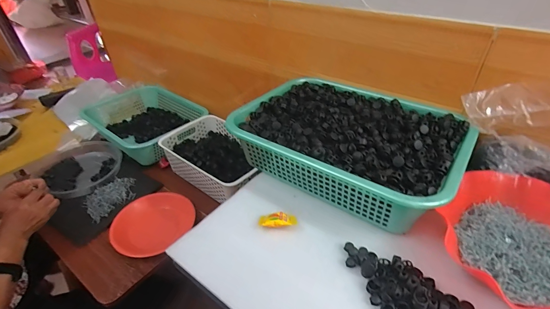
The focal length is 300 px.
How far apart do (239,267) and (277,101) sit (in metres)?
0.344

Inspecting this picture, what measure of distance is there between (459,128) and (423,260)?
24.9 cm

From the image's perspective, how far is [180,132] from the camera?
0.914 m

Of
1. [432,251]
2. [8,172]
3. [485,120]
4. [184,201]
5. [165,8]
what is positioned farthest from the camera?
[165,8]

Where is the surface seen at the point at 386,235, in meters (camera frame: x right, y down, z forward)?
(0.168, 0.121, 0.446)

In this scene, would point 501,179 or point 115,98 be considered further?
point 115,98

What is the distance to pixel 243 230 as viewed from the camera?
457mm

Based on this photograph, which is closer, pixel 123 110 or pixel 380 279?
pixel 380 279

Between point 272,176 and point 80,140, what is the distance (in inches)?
35.29

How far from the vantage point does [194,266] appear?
0.411m

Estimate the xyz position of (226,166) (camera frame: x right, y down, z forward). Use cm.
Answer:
(-13.3, 3.2, 81.7)

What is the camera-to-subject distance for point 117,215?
75.4 cm

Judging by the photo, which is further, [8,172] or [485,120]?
[8,172]

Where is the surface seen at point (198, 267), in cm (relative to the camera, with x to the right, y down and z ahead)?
(-10.6, 15.6, 41.0)

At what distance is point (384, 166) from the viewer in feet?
1.500

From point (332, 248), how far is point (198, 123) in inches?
26.06

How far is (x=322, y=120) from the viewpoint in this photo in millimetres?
574

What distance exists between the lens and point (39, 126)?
1143mm

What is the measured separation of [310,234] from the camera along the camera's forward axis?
45.1 cm

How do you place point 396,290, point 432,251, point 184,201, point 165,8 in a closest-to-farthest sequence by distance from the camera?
point 396,290 → point 432,251 → point 184,201 → point 165,8

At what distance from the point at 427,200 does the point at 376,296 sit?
0.446ft

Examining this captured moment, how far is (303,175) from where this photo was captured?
1.613ft

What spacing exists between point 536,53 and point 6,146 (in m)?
1.427
